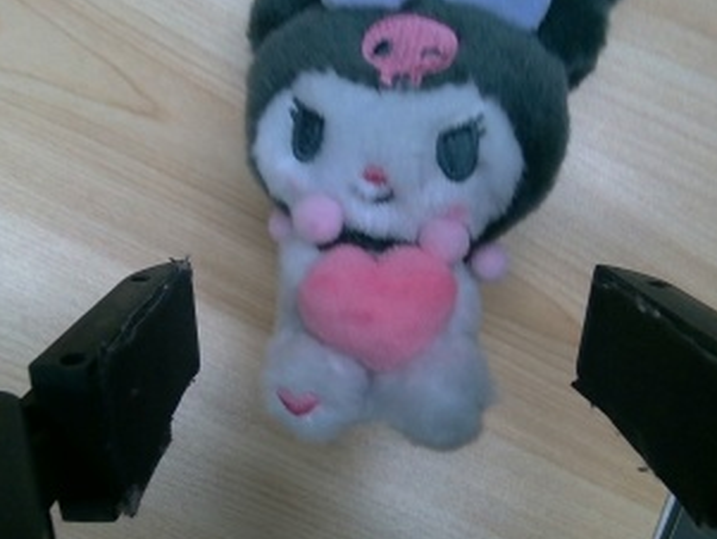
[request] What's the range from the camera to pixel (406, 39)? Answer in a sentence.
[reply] Pixel (406, 39) sits about 103 mm away.
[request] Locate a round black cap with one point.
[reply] I can't see the round black cap here.
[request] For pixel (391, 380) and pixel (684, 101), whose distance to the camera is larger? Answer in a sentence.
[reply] The farther one is pixel (684, 101).
